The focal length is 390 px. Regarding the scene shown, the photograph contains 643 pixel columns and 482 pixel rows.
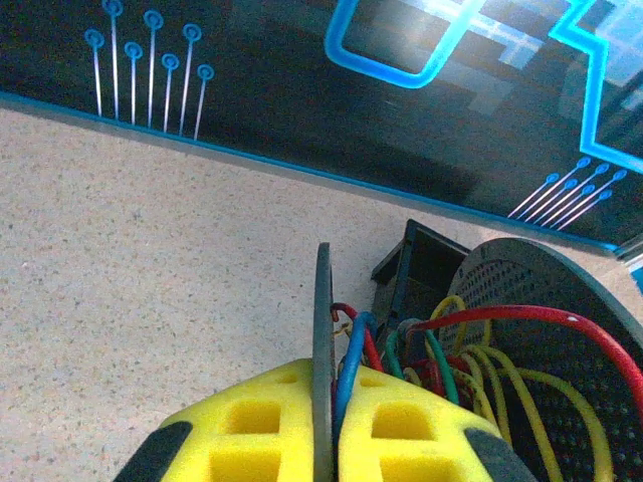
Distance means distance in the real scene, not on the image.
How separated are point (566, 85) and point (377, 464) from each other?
1.736 feet

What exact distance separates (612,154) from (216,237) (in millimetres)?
544

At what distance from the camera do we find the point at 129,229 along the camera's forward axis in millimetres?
383

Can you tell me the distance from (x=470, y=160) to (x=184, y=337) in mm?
431

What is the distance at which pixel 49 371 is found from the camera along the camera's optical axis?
295 mm

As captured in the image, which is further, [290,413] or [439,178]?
[439,178]

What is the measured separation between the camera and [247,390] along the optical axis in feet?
0.246

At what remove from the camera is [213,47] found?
40.4 cm

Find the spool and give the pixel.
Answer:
[548, 332]

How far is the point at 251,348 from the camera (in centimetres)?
36.1

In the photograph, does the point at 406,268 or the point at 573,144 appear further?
the point at 573,144

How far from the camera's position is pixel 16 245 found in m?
0.337

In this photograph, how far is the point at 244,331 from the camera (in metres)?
0.367

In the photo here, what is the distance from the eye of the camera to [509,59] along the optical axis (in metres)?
0.424

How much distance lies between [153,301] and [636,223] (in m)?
0.770

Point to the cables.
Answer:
(439, 353)

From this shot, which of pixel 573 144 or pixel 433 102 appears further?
pixel 573 144

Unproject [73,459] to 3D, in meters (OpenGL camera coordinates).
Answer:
(-0.174, -0.154, -0.272)

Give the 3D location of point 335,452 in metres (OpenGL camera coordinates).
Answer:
(0.002, -0.034, -0.062)
